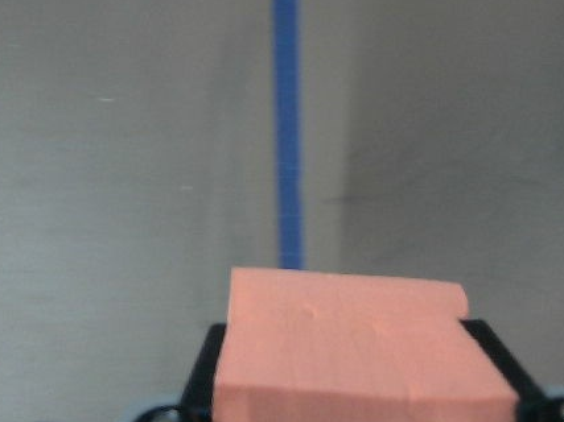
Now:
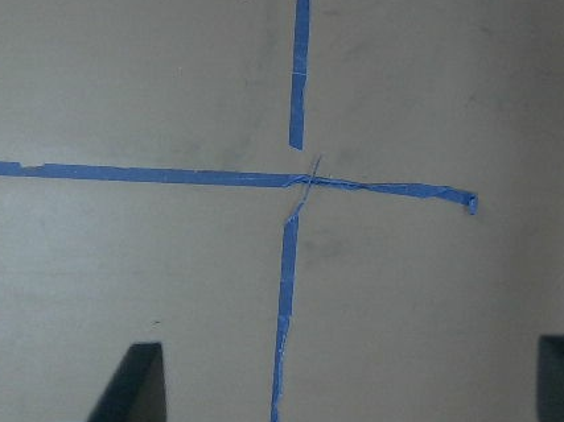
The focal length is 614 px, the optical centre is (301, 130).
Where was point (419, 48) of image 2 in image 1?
[486, 248]
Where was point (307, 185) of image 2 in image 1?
out of view
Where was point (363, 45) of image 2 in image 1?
[390, 250]
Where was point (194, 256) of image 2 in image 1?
out of view
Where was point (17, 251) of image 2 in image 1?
out of view
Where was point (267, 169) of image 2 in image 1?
out of view
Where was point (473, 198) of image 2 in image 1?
out of view
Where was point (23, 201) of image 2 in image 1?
out of view
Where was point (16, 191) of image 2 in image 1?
out of view
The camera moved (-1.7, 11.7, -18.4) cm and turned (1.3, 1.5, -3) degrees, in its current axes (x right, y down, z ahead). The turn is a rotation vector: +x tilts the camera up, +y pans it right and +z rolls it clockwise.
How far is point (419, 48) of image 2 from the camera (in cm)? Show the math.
In image 1: (486, 248)
Lens distortion: small
Without the rotation = (486, 248) rotated by (-1.3, -1.5, 3) degrees = (463, 271)
Disparity in y = 271 - 48 = 223 px
Pixels from centre = 271 - 130 = 141 px
Depth = (focal length × move down - pixels from centre × move ahead) / disparity = (614 × 11.7 - 141 × (-18.4)) / 223 = (7183.8 - (-2594.4)) / 223 = 9778.2 / 223 = 43.8 cm
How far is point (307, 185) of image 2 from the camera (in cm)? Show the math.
In image 1: out of view, so can't triangulate
Depth by eye ≈ 44.6 cm
